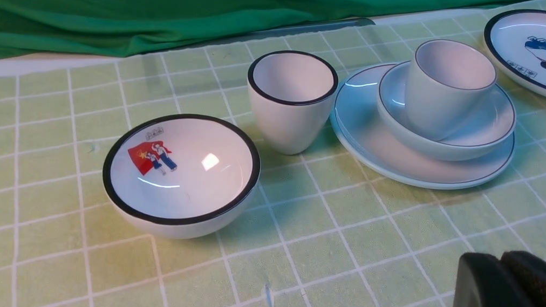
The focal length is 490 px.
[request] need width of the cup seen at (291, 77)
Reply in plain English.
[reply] Best guess: 6.9 cm.
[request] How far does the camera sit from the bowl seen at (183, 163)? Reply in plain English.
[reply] Maybe 41.0 cm.
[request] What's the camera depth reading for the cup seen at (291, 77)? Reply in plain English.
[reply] Somewhere near 43.9 cm.
